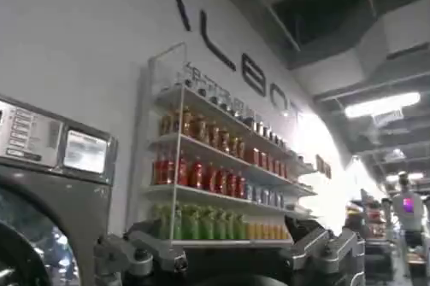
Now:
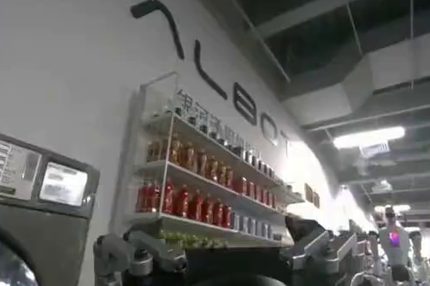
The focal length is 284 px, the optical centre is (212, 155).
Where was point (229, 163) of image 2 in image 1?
[240, 135]
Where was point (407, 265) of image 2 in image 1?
[420, 232]
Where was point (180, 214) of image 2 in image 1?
[195, 186]
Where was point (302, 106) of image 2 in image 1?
[312, 75]
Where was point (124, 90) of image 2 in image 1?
[132, 64]
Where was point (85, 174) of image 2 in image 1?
[104, 142]
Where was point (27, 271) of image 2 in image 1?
[60, 236]
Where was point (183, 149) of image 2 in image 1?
[194, 122]
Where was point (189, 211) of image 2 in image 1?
[203, 182]
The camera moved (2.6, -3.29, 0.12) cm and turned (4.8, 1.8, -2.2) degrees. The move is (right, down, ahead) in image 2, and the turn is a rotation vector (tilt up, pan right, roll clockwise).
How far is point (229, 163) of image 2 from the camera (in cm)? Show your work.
Same point in image 1: (240, 135)
Lens distortion: small
With the camera's turn undone = (240, 135) rotated by (-4.8, -1.8, 2.2) degrees = (231, 160)
Shift in y = 160 - 163 = -3 px, too small to triangulate
Depth ≈ 248.2 cm
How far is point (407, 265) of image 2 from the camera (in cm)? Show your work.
Same point in image 1: (420, 232)
Lens distortion: small
With the camera's turn undone = (420, 232) rotated by (-4.8, -1.8, 2.2) degrees = (409, 264)
Shift in x = 409 - 407 = 2 px, too small to triangulate
Depth ≈ 288.5 cm
